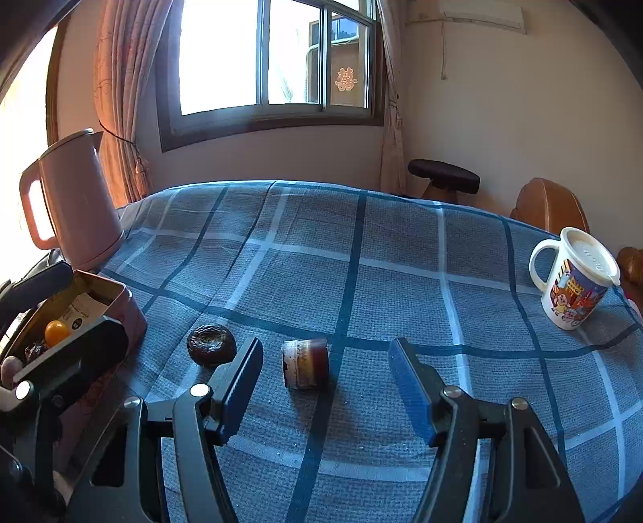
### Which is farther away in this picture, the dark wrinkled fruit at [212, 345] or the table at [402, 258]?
The table.

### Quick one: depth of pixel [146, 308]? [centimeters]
Around 21cm.

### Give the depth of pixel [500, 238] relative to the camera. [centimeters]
Around 26cm.

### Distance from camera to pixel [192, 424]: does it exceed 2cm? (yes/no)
Yes.

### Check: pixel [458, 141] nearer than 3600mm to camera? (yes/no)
Yes.

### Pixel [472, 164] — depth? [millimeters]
Around 1753mm.

